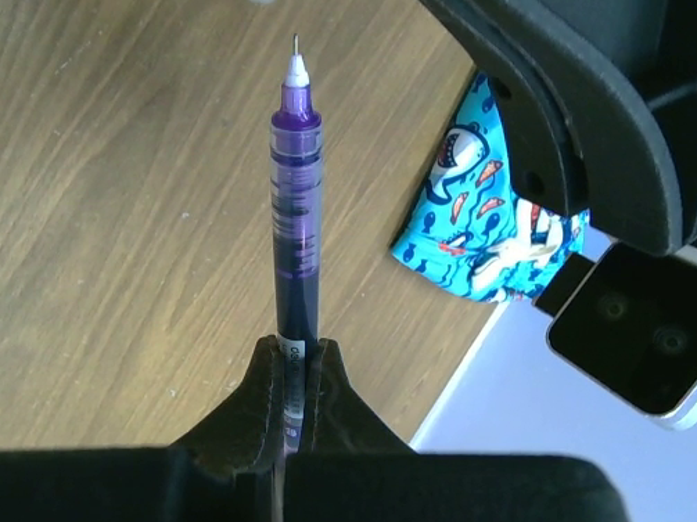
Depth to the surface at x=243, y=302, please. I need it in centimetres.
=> Somewhere near 30.4 cm.
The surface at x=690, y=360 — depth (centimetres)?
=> 14.5 cm from the camera.
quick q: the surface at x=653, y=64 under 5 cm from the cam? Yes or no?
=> no
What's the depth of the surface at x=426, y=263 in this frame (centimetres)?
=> About 39.3 cm from the camera.
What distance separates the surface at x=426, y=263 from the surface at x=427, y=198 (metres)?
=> Estimated: 0.049 m.
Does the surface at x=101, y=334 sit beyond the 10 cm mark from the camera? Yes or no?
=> yes
